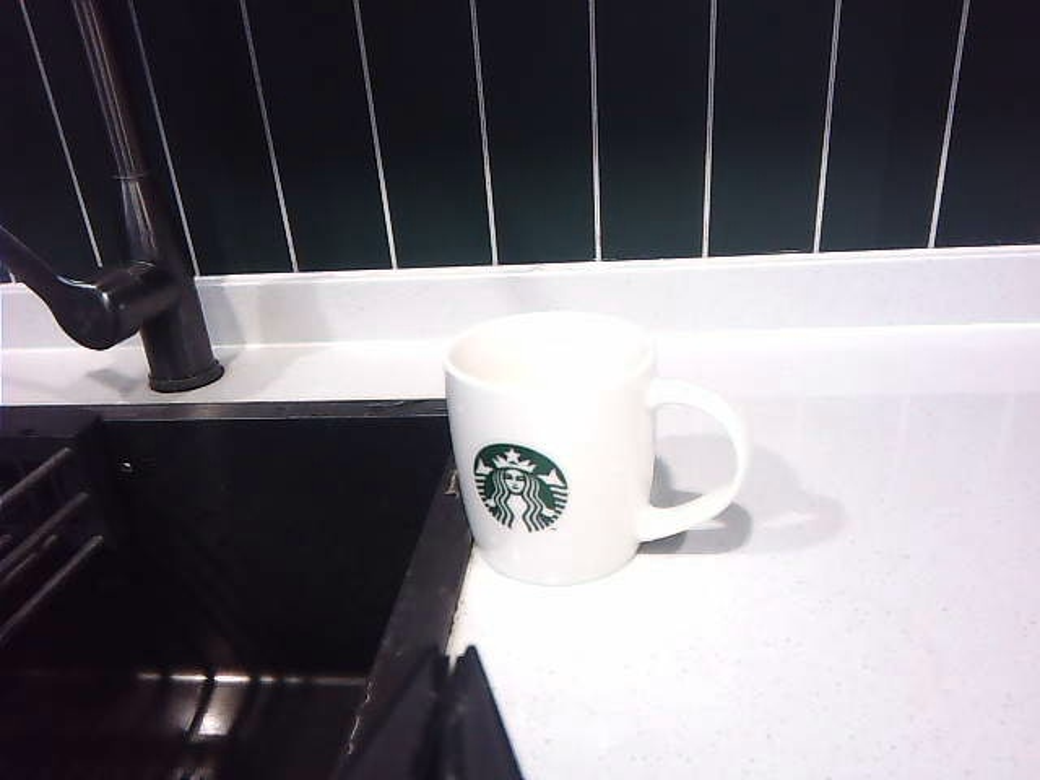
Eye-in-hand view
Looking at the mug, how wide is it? ~11.0 centimeters.
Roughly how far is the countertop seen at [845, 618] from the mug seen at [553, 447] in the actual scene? ~12.6 centimeters.
